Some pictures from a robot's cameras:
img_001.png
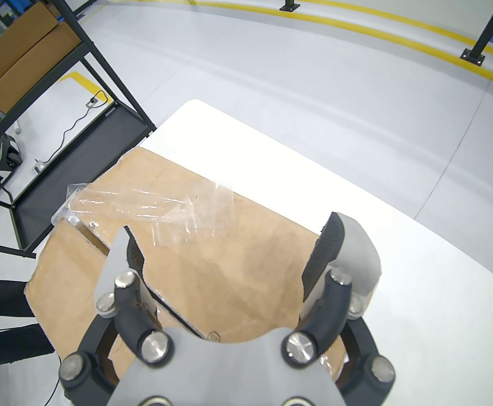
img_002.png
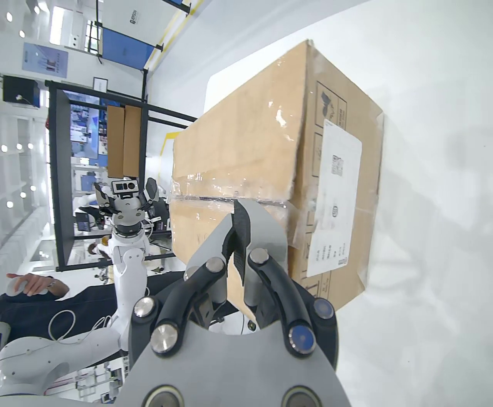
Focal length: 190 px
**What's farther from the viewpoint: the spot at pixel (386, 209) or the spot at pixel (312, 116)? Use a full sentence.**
Out of the spot at pixel (386, 209) and the spot at pixel (312, 116), the one further from the camera is the spot at pixel (386, 209).

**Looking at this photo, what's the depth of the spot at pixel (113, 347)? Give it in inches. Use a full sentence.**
The camera sees the spot at pixel (113, 347) at a depth of 19.6 in.

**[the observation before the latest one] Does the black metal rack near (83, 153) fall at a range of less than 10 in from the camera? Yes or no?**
no

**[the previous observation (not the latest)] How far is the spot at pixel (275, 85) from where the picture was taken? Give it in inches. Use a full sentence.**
The camera sees the spot at pixel (275, 85) at a depth of 53.3 in.

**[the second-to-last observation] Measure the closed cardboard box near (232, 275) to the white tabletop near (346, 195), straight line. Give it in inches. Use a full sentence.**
Going straight from the closed cardboard box near (232, 275) to the white tabletop near (346, 195) covers 10.7 in.

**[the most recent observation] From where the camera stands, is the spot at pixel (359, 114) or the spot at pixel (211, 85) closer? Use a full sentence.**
Of the spot at pixel (359, 114) and the spot at pixel (211, 85), the camera is closer to the spot at pixel (359, 114).

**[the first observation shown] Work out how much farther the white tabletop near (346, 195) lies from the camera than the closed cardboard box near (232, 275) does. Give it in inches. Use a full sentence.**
Compared with the closed cardboard box near (232, 275), the white tabletop near (346, 195) is farther from the lens by 7.0 in.

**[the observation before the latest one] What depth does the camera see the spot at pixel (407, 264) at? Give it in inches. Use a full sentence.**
The camera is separated from the spot at pixel (407, 264) by 11.6 in.

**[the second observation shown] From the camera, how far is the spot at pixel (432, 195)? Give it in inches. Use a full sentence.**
Looking through the camera, the spot at pixel (432, 195) is about 7.6 in away.

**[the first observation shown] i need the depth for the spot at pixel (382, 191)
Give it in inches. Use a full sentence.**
The camera is separated from the spot at pixel (382, 191) by 37.3 in.

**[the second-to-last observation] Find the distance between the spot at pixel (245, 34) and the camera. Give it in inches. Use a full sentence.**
The distance from the camera to the spot at pixel (245, 34) is 66.6 in.

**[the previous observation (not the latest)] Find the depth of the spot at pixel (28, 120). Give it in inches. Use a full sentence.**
From where the picture was taken, the spot at pixel (28, 120) is about 65.6 in away.

